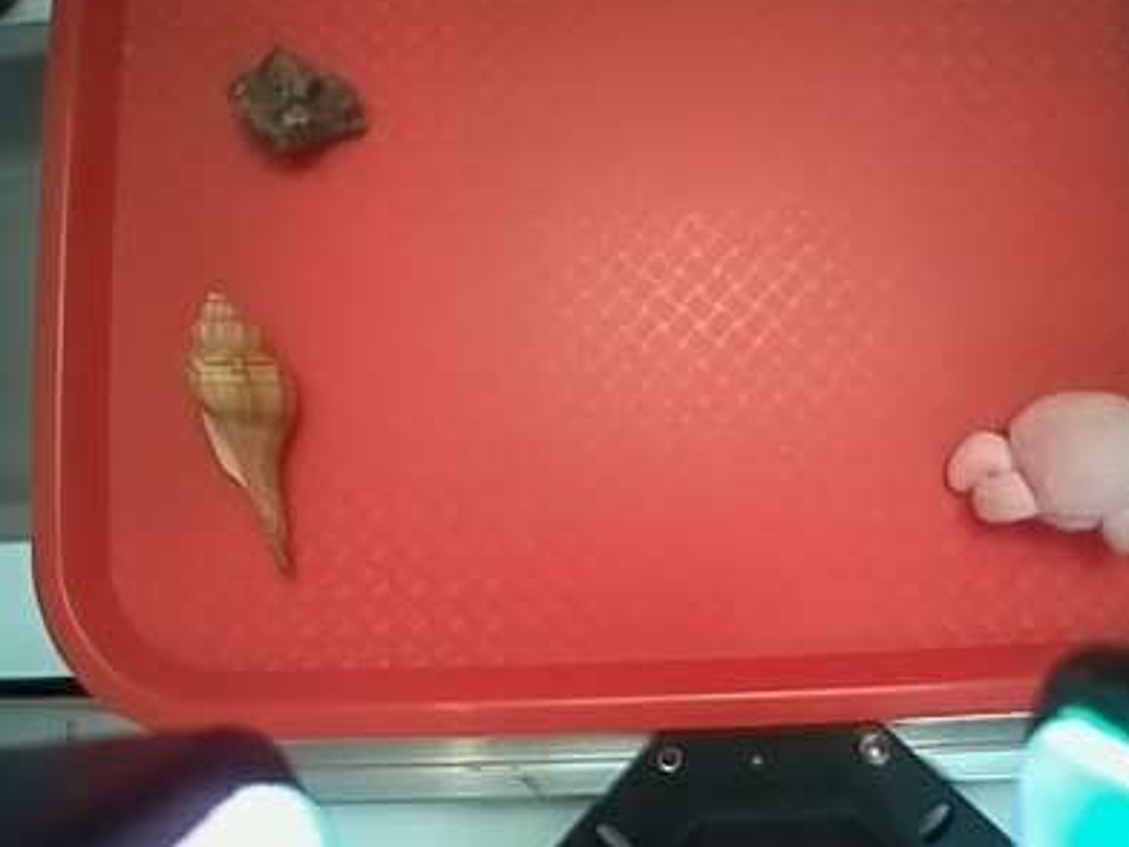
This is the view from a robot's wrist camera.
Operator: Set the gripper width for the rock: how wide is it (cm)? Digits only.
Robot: 3.8
